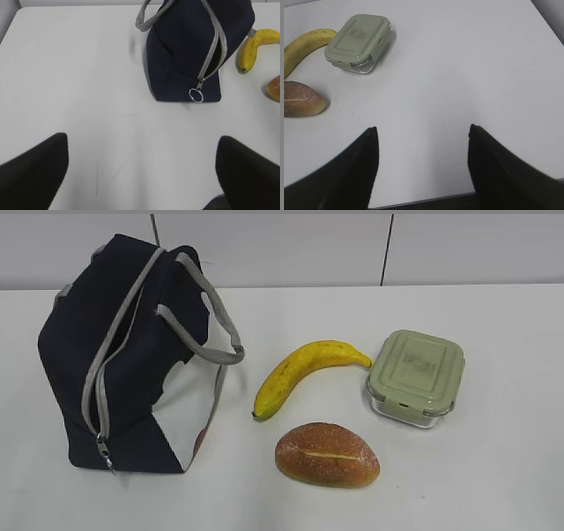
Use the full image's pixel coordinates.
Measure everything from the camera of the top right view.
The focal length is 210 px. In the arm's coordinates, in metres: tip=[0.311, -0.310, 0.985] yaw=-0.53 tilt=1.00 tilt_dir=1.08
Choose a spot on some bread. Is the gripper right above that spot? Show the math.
Bread: pixel (301, 100)
Spot straight below the gripper: (428, 199)
Gap right in the image ≈ -0.219 m
Gap up in the image ≈ 0.160 m
Image right, in the arm's axes = (cos(yaw), sin(yaw)) = (cos(-0.53), sin(-0.53)) = (0.863, -0.506)
Image up, in the arm's axes = (-sin(yaw), cos(yaw)) = (0.506, 0.863)
Move = gap right × image right + gap up × image up = -0.219 × (0.863, -0.506) + 0.160 × (0.506, 0.863) = (-0.108, 0.249) m
New position = tip + move = (0.311, -0.310) + (-0.108, 0.249) = (0.203, -0.061) m
Distance to move = √((-0.108)² + 0.249²) = 0.271 m
Lined up (within 0.02 m)? 0.271 ≥ 0.02, so no
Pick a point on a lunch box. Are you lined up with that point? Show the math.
Lunch box: pixel (359, 41)
Spot straight below the gripper: (428, 199)
Gap right in the image ≈ -0.130 m
Gap up in the image ≈ 0.283 m
Image right, in the arm's axes = (cos(yaw), sin(yaw)) = (cos(-0.53), sin(-0.53)) = (0.863, -0.506)
Image up, in the arm's axes = (-sin(yaw), cos(yaw)) = (0.506, 0.863)
Move = gap right × image right + gap up × image up = -0.130 × (0.863, -0.506) + 0.283 × (0.506, 0.863) = (0.031, 0.310) m
New position = tip + move = (0.311, -0.310) + (0.031, 0.310) = (0.342, 0.000) m
Distance to move = √(0.031² + 0.310²) = 0.312 m
Lined up (within 0.02 m)? 0.312 ≥ 0.02, so no
